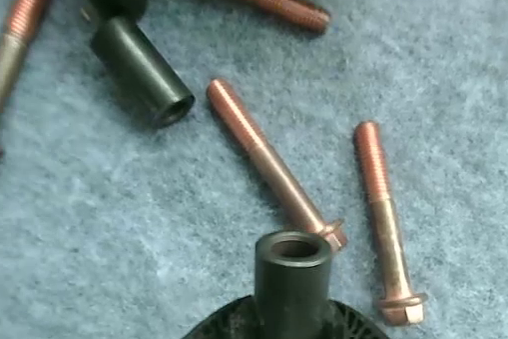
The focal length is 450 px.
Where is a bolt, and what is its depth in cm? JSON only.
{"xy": [302, 214], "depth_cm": 16.1}
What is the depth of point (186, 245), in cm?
16.6
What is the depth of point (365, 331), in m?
0.11
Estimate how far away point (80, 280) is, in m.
0.16
